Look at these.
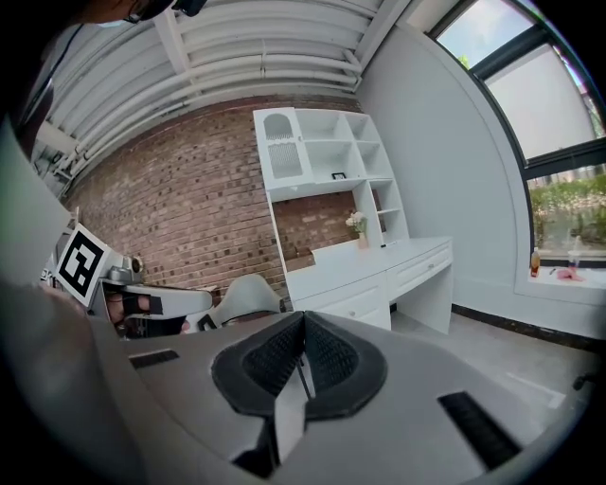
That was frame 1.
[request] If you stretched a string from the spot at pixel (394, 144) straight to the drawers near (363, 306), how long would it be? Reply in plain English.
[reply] They're about 1.501 m apart.
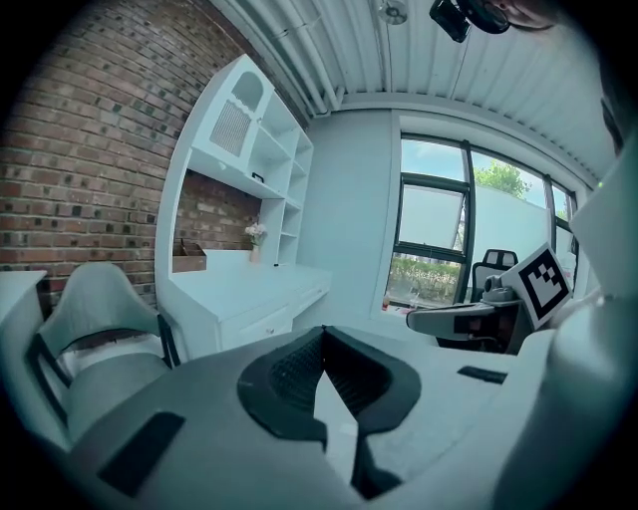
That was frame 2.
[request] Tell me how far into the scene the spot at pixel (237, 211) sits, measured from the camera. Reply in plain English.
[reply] 1.027 m from the camera.
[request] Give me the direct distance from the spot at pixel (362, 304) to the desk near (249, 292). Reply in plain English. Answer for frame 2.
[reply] Around 1.225 m.
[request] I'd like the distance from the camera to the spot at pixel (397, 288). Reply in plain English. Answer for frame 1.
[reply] 0.560 m.
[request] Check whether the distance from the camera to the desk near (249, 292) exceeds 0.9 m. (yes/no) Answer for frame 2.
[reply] No.
